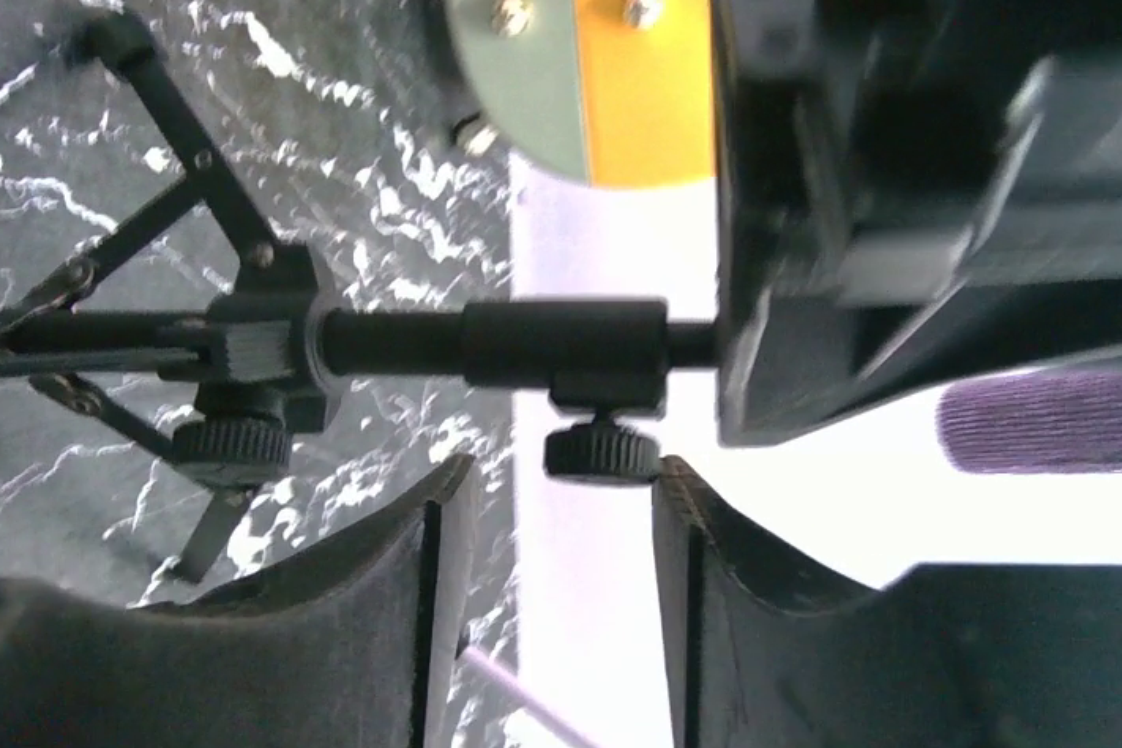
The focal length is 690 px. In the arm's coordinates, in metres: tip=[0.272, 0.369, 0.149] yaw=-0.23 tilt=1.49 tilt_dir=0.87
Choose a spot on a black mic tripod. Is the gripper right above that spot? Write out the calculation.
Black mic tripod: at (269, 351)
Where the gripper would land: (34, 479)
Offset right in the image ≈ -0.033 m, ignoring height (the point only appears right of the landing spot because of the viewpoint)
Offset up in the image ≈ 0.020 m
Image right, in the arm's axes = (cos(yaw), sin(yaw)) = (cos(-0.23), sin(-0.23)) = (0.974, -0.228)
Image up, in the arm's axes = (-sin(yaw), cos(yaw)) = (0.228, 0.974)
Move = offset right × image right + offset up × image up = -0.033 × (0.974, -0.228) + 0.020 × (0.228, 0.974) = (-0.028, 0.027) m
Target = tip + move = (0.272, 0.369) + (-0.028, 0.027) = (0.244, 0.396) m
Length of the move = √((-0.028)² + 0.027²) = 0.039 m
Lined up (within 0.02 m)? 0.039 ≥ 0.02, so no
